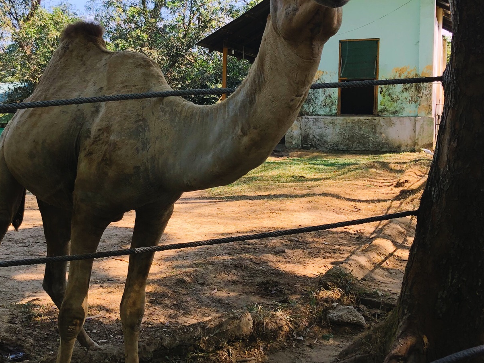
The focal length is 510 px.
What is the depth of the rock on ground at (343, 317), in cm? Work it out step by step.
Edge pixels: (326, 315), (364, 318)
Real size ≈ 31.6 cm
Size in the image = √((364 - 326)² + (318 - 315)²) = 38 px
Distance from the camera = focal length × real size / size in the image = 510 × 31.6 / 38 = 424.1 cm
